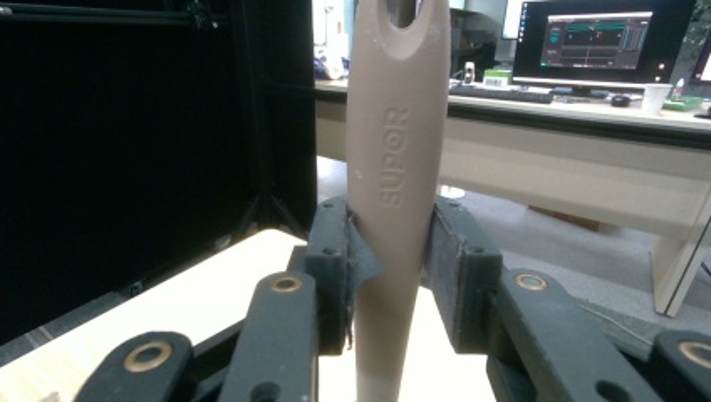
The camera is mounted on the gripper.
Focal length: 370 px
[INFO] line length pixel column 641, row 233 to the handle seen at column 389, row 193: 2.378 m.
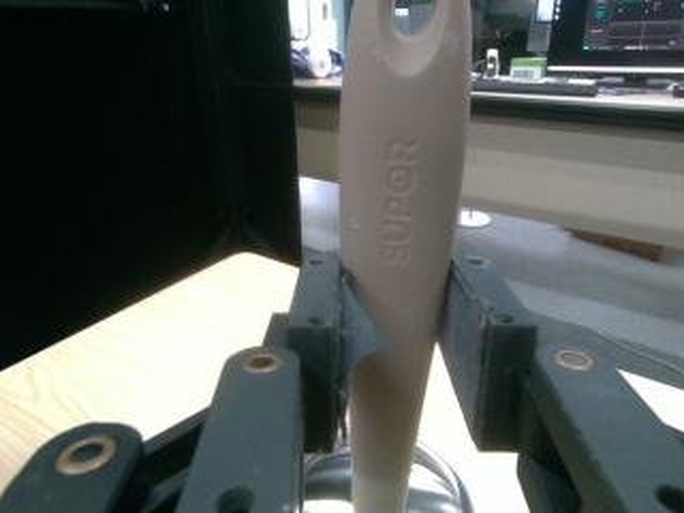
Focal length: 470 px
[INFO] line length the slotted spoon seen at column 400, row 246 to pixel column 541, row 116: 1.445 m.
